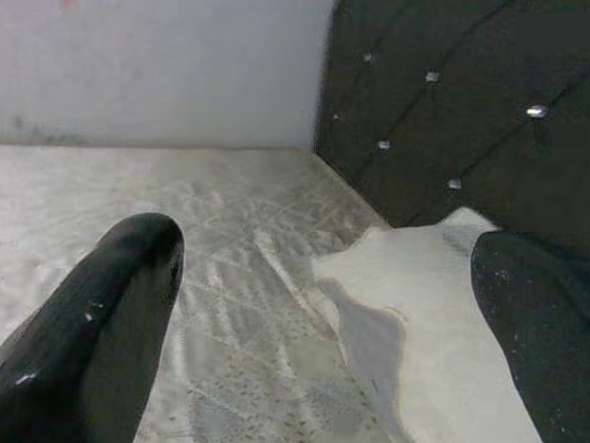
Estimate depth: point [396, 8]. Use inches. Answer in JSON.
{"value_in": 40.9}
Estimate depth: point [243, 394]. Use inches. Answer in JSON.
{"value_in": 23.8}
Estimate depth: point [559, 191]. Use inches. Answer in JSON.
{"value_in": 26.8}
